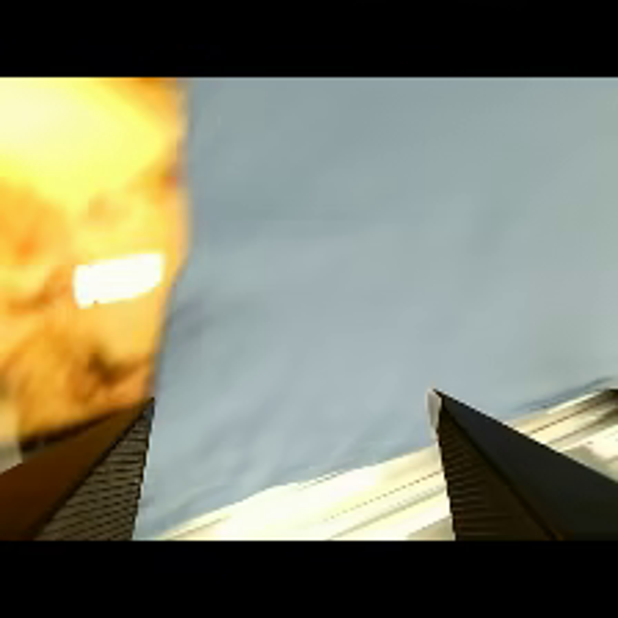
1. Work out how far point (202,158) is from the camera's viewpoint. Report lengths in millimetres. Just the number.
192
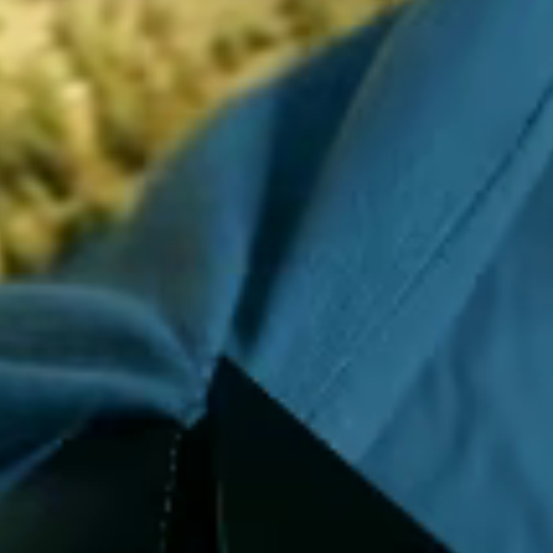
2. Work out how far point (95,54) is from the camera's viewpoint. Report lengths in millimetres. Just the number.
352
